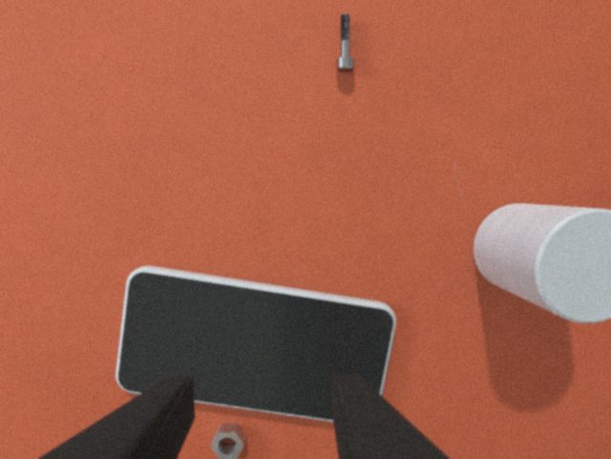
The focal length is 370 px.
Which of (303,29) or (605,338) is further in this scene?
(605,338)

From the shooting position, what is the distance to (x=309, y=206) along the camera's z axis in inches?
7.91

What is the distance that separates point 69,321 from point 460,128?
23.8cm

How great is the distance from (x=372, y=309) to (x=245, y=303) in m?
0.07

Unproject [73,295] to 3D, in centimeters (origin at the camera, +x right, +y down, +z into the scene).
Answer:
(-12.7, 3.6, 20.3)

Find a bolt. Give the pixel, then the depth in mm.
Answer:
[345, 36], 186 mm

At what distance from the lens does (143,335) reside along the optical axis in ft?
0.65

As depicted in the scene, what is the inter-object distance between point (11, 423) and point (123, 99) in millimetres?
192

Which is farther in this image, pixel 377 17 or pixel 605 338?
pixel 605 338

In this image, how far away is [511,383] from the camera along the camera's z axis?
21.4 centimetres

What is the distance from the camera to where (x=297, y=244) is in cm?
20.3

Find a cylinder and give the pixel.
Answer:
(550, 257)

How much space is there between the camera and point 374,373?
20.3 cm

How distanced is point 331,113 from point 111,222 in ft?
0.43

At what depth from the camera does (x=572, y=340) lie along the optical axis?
0.21 m

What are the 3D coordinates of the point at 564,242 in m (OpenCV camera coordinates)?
(0.104, 0.005, 0.149)

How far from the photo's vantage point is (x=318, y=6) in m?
0.19

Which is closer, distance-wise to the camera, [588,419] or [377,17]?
[377,17]

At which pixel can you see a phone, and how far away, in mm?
[249,340], 200 mm

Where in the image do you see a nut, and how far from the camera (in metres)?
(228, 448), 0.211 metres

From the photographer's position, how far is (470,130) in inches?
7.81
